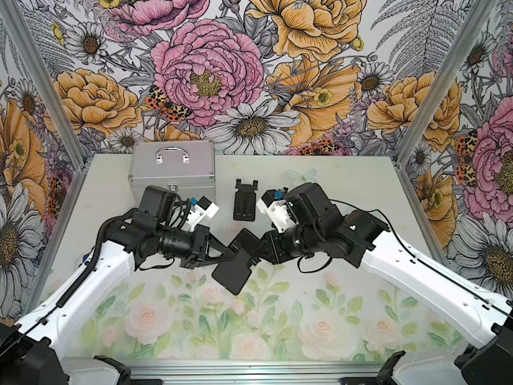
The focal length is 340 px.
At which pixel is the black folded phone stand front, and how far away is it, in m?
(245, 200), 1.029 m
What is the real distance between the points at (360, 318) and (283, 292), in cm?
20.4
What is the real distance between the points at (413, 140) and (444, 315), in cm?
88.8
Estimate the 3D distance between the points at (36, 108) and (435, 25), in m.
1.159
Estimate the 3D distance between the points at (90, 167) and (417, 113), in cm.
115.2
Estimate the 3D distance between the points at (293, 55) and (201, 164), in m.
0.416
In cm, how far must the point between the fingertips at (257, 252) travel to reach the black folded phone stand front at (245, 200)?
29.5
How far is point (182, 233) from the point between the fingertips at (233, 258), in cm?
12.2
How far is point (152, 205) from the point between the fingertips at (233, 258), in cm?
20.7
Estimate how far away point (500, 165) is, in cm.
82.7
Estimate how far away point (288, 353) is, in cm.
82.2
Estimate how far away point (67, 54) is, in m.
0.970
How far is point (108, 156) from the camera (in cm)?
126.3
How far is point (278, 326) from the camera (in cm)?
86.2
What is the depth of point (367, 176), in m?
1.203
